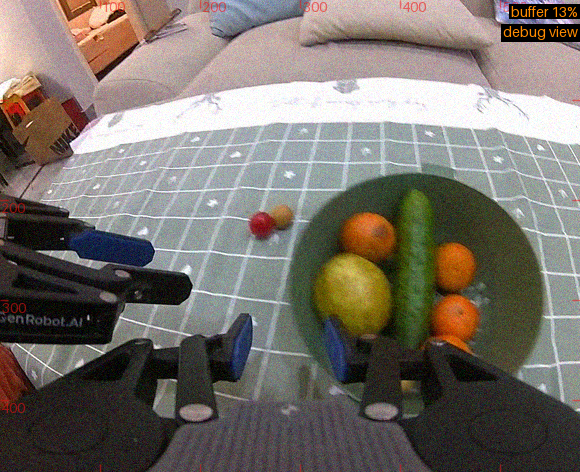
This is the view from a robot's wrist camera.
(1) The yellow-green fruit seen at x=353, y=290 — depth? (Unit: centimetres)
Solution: 22.6 cm.
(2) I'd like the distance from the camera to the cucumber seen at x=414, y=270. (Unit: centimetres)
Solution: 23.9 cm.
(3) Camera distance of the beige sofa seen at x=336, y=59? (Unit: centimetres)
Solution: 59.6 cm.
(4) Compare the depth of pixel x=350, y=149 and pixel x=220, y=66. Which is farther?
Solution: Pixel x=220, y=66.
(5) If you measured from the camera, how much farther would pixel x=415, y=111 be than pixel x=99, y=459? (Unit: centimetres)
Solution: 40.8 cm.
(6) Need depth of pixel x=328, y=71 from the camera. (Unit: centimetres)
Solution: 57.4 cm.
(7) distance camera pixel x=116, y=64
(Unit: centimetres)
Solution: 276.7 cm.
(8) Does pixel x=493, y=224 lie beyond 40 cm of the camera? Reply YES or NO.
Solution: NO.
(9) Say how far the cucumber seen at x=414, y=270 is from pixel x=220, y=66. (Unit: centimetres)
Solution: 72.9 cm.
